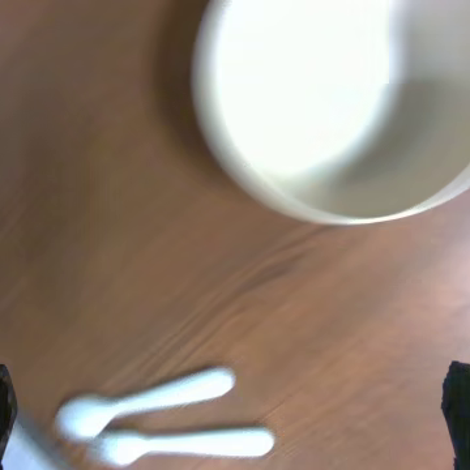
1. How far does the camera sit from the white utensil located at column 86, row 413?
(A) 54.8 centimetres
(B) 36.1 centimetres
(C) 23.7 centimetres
B
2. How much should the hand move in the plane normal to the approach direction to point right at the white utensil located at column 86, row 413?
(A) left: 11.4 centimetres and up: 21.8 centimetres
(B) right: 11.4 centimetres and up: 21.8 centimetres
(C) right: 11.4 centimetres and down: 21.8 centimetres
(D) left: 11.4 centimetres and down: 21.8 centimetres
D
